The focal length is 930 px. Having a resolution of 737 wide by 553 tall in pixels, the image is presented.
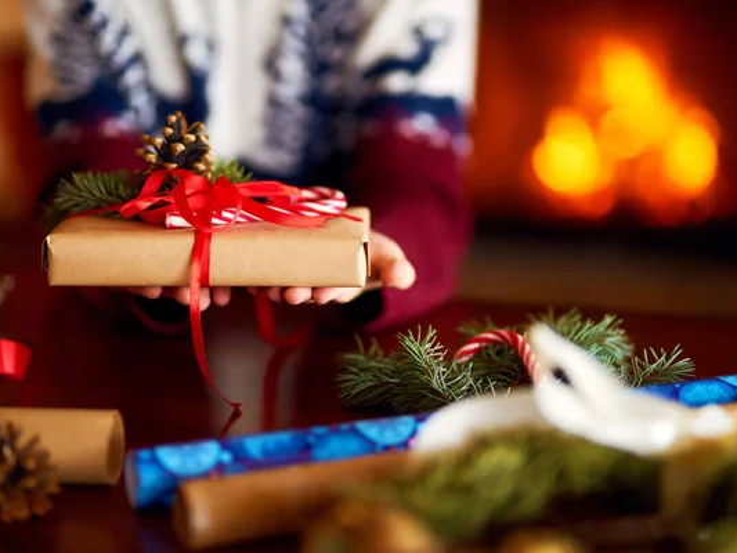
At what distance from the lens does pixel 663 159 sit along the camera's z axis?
1919 mm

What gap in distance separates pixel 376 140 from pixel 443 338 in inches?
14.3

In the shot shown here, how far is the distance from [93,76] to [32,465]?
76cm

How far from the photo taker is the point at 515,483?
1.31 ft

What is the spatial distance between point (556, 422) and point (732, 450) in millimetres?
82

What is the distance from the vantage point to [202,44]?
1.16 metres

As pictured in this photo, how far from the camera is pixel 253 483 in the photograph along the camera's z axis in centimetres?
45

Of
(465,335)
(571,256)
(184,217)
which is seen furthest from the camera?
(571,256)

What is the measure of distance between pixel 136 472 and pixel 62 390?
0.78 feet

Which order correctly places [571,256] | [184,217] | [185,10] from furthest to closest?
[571,256], [185,10], [184,217]

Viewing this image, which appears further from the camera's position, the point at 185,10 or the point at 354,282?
the point at 185,10

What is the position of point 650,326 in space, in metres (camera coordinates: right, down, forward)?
(0.26, 0.05, 0.86)

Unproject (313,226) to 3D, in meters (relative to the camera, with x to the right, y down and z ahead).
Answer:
(-0.04, -0.03, 0.64)

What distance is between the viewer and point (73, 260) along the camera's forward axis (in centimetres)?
62

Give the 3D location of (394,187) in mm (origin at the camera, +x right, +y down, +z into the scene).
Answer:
(30, -102, 1055)

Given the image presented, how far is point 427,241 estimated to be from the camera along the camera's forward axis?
1.01m

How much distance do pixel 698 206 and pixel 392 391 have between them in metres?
1.47

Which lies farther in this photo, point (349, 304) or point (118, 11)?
point (118, 11)

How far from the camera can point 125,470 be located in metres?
0.52

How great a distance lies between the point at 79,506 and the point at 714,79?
5.63 ft

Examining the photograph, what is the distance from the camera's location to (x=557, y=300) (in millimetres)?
1755

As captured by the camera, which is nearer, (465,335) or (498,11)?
(465,335)

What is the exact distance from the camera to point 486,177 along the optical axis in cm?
204
